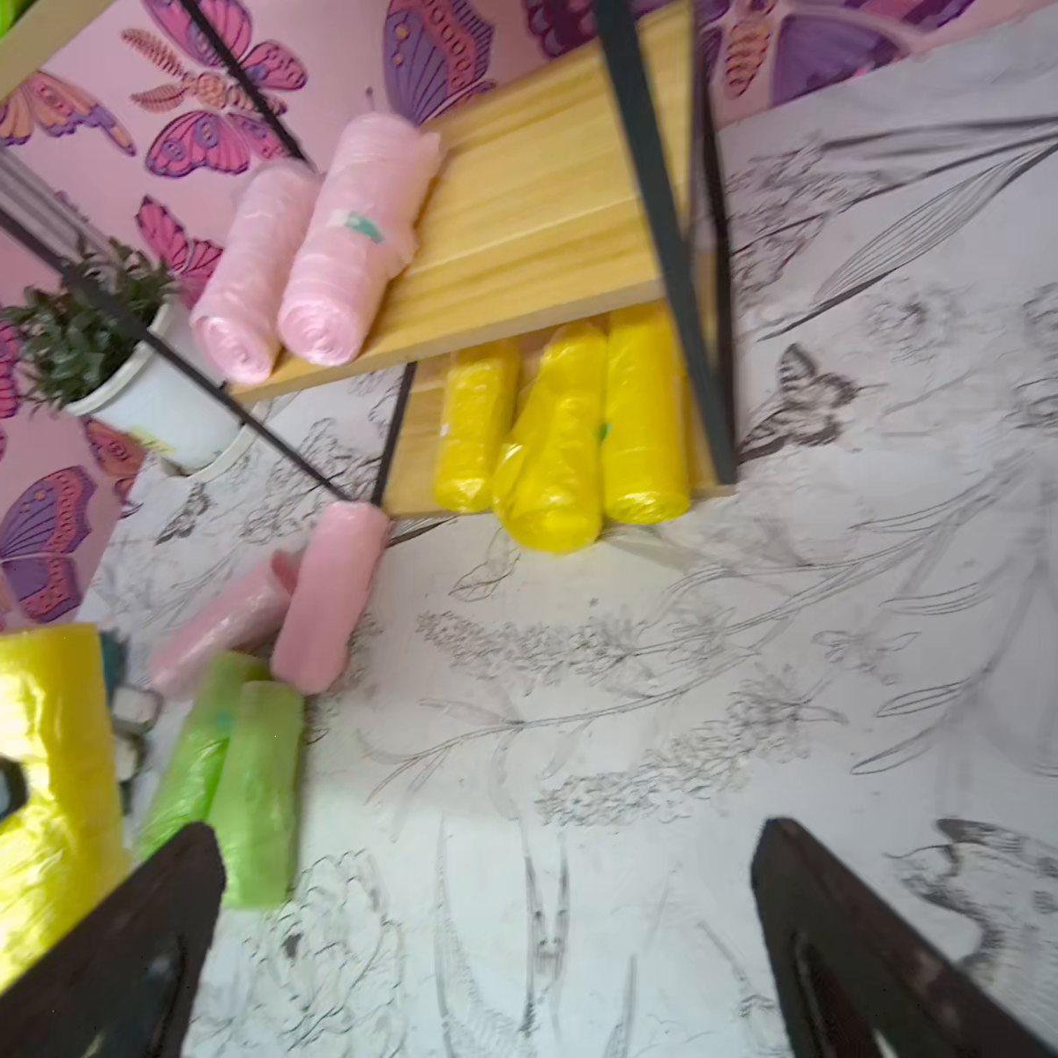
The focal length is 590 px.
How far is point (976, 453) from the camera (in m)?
0.324
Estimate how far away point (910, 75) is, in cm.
45.7
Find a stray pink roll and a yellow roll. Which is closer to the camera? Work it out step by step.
Stray pink roll: pixel (237, 306), depth: about 33.1 cm
Yellow roll: pixel (14, 692), depth: about 20.5 cm
Compare the depths: 20.5 < 33.1
Closer to the camera: yellow roll
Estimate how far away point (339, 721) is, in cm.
44.7
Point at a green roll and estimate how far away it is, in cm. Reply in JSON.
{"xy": [184, 795], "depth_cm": 42.5}
